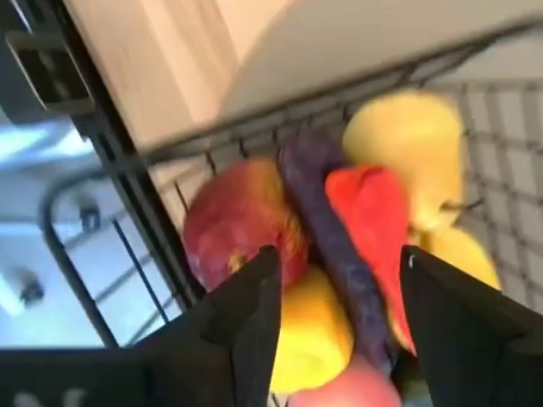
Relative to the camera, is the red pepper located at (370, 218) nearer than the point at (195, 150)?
yes
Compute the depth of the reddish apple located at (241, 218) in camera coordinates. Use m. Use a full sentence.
The reddish apple located at (241, 218) is at a depth of 0.197 m.
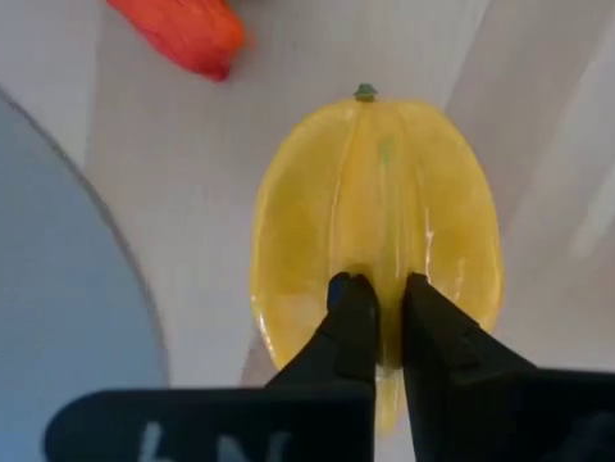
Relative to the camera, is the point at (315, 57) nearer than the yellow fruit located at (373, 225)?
no
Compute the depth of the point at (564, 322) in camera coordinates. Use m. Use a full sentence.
The point at (564, 322) is at a depth of 0.199 m.
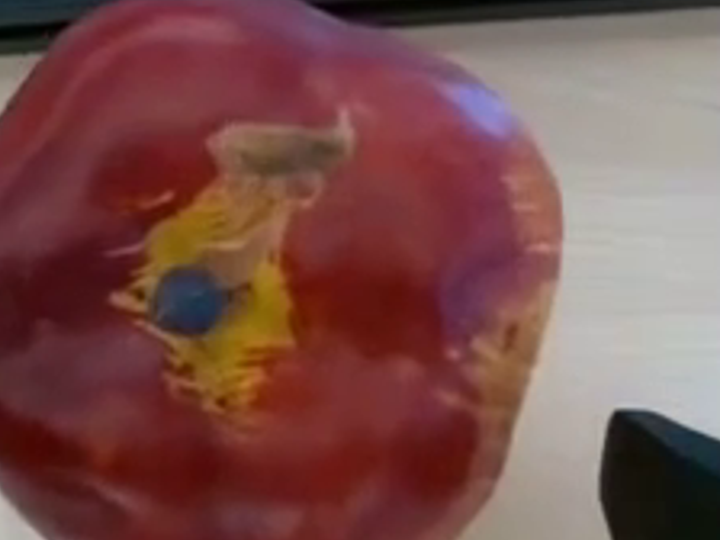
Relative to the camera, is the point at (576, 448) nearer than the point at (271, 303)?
no
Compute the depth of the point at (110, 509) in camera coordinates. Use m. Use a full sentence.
The point at (110, 509) is at a depth of 0.103 m.
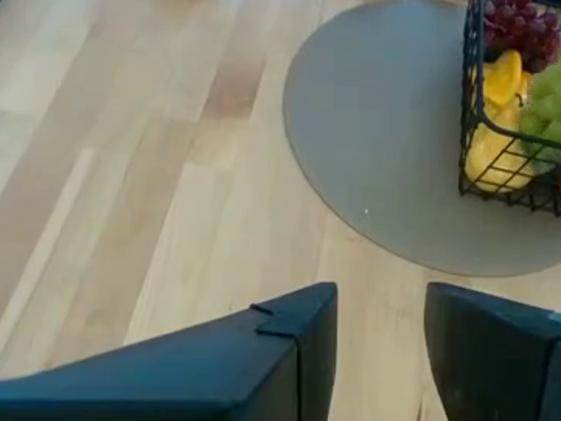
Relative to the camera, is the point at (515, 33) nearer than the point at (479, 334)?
no
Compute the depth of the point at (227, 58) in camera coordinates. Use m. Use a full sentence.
The point at (227, 58) is at a depth of 0.577 m.
